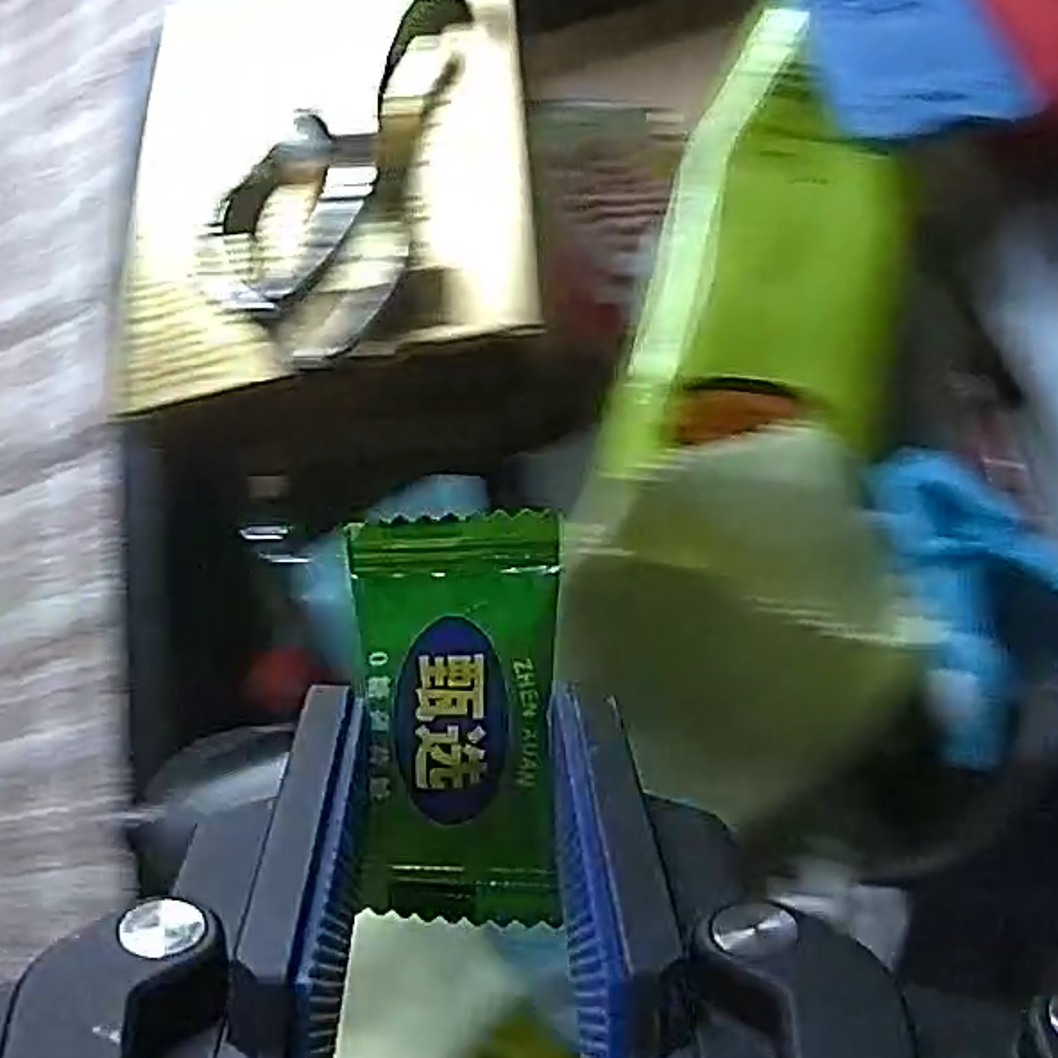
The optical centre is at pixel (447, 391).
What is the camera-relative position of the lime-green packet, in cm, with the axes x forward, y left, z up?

(12.5, 0.0, -2.0)

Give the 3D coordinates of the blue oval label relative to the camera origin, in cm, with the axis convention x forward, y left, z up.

(12.1, 0.0, -3.0)

